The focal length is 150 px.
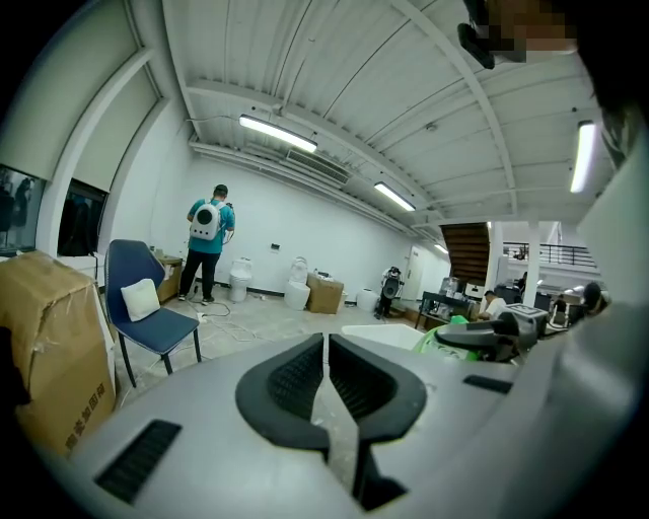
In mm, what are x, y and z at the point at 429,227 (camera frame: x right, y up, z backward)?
(3374, 1023, -4269)

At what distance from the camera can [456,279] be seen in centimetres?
363.1

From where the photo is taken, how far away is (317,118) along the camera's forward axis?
5.576 ft

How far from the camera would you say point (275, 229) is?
10.656 feet

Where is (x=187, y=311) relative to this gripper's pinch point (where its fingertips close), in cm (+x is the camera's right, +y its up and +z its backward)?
(-167.9, -58.8, -135.7)

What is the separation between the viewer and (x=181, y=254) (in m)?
2.244

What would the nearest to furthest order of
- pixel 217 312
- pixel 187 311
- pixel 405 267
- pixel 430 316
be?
1. pixel 187 311
2. pixel 217 312
3. pixel 430 316
4. pixel 405 267

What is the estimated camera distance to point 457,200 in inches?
104.71

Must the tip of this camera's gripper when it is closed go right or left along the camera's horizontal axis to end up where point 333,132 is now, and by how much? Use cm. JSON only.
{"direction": "right", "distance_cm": 13.2}

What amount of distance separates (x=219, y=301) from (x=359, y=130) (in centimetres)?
339.8

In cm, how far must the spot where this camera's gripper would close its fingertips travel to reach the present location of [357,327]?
107.8

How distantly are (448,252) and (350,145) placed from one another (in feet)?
14.548

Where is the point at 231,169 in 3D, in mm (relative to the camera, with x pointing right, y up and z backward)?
(-1957, 1927, -2726)

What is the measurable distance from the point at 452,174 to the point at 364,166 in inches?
65.16

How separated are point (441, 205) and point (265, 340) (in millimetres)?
4456

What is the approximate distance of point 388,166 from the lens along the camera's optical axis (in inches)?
89.91

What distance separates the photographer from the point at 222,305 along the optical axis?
202.6 centimetres

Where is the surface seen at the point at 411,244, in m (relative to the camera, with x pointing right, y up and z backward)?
(3.251, 0.551, -5.217)

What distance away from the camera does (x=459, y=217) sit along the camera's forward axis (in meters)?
3.130

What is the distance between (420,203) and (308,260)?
311.1 centimetres

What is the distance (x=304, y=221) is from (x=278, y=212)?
638mm

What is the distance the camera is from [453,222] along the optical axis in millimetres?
3160

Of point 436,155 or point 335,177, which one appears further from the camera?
point 335,177

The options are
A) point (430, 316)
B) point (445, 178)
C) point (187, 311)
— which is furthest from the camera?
point (430, 316)

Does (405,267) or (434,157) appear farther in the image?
(405,267)

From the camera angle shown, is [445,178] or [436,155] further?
[445,178]

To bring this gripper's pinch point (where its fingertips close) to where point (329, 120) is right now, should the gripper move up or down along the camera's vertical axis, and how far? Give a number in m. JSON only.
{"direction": "up", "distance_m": 2.084}
